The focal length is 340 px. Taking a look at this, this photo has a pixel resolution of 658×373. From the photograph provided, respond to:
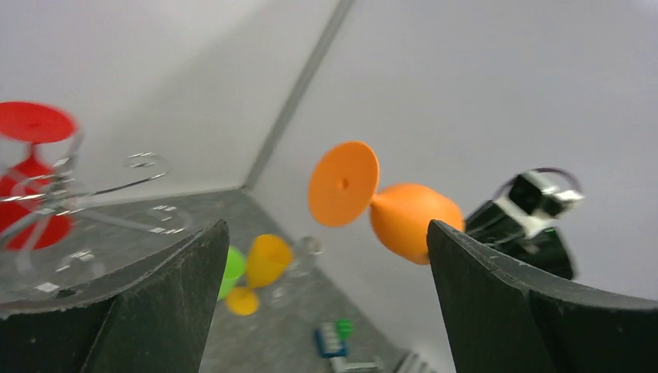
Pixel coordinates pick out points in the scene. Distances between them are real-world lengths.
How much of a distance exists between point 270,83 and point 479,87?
1.776ft

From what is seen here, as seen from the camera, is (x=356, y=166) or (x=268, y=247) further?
(x=268, y=247)

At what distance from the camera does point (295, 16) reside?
2.761 ft

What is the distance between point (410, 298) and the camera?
35.50 inches

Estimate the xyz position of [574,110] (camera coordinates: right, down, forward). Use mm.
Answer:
(487, -156, 674)

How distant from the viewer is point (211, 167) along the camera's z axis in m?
0.983

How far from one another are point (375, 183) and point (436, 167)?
0.622 metres

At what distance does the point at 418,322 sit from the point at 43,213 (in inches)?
33.05

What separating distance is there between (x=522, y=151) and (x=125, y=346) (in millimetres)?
809

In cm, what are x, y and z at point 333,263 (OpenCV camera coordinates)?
(-0.4, 22.8, 101.6)

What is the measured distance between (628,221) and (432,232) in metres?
0.736

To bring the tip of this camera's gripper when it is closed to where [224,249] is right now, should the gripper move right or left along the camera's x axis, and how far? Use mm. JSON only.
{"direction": "left", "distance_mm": 45}

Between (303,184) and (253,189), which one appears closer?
(303,184)

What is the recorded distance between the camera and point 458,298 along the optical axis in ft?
0.368

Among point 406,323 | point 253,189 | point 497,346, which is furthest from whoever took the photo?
point 253,189

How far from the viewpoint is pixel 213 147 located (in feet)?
3.073

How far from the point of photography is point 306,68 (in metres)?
0.983

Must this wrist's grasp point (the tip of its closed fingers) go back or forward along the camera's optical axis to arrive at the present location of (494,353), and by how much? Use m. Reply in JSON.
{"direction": "back", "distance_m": 0.060}

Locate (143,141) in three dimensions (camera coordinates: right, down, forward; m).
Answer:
(-0.438, -0.106, 0.763)

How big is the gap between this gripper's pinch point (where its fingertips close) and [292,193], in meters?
0.941

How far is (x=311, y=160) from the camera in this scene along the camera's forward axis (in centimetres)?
102.8

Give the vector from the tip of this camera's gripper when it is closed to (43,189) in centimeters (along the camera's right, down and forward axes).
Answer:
(-27.8, -1.7, 16.9)

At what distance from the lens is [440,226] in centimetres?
13.5

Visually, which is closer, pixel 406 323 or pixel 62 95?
pixel 62 95

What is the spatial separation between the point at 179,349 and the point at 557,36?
843 millimetres

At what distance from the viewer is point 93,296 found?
7.1 cm

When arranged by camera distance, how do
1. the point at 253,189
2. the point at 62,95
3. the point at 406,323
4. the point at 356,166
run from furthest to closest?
1. the point at 253,189
2. the point at 406,323
3. the point at 62,95
4. the point at 356,166
